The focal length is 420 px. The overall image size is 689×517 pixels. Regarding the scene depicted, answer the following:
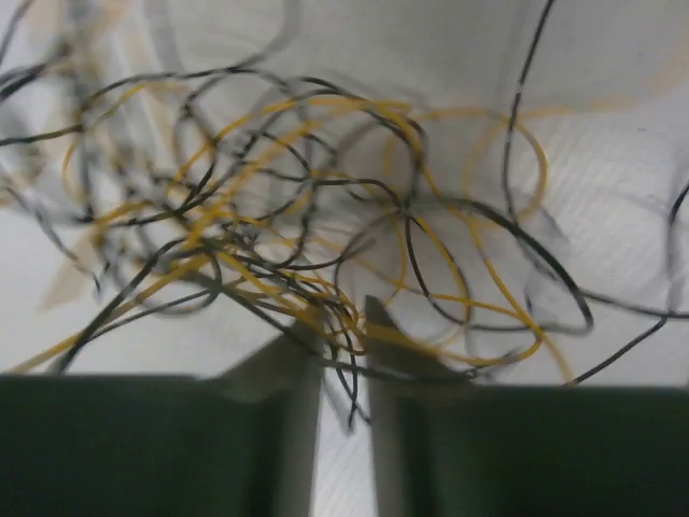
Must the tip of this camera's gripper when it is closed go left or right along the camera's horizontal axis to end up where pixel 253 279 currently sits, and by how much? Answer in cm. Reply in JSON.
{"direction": "left", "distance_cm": 3.6}

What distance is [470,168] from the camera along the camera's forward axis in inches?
5.32

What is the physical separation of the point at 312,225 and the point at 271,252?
2.0 cm

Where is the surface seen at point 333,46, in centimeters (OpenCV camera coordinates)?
(-0.4, -6.9, 13.3)

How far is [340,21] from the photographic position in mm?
130

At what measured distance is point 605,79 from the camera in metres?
0.118

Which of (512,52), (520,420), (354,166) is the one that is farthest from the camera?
(354,166)

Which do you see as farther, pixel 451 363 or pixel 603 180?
pixel 451 363

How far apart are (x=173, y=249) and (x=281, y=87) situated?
3.15 inches

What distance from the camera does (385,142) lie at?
0.139 m

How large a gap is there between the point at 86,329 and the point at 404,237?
0.545 ft

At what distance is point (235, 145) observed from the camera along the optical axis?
6.01 inches

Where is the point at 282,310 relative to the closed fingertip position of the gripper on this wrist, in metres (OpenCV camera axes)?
(-0.024, 0.001, 0.022)

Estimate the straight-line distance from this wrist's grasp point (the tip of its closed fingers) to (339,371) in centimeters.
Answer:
3.6

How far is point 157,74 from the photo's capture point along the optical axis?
151 mm

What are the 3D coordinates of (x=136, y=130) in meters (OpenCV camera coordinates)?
(-0.081, -0.052, 0.162)

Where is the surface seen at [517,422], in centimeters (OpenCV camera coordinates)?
(1.3, 1.2, 3.2)

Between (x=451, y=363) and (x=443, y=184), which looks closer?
(x=443, y=184)

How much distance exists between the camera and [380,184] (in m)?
0.145

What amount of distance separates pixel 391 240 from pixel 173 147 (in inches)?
3.54

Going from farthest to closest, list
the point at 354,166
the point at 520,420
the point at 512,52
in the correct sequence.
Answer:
the point at 354,166, the point at 512,52, the point at 520,420

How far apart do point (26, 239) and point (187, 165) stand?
10.2 cm

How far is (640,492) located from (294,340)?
80 millimetres

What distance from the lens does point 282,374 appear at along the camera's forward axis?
81 millimetres

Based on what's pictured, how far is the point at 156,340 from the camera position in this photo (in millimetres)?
198

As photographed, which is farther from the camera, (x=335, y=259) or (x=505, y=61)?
(x=335, y=259)

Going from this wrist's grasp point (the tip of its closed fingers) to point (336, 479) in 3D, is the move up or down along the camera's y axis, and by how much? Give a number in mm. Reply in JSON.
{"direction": "down", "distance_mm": 85}
